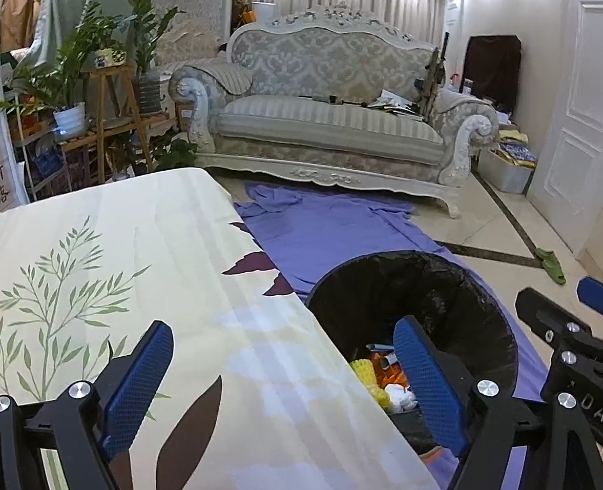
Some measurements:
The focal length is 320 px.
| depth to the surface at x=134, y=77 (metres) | 1.149 |
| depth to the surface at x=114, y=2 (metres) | 0.906 |
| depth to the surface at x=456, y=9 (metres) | 3.557 |
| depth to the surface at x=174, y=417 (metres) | 0.159 |
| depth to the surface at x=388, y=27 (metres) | 1.864 |
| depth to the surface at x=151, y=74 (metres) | 1.206 |
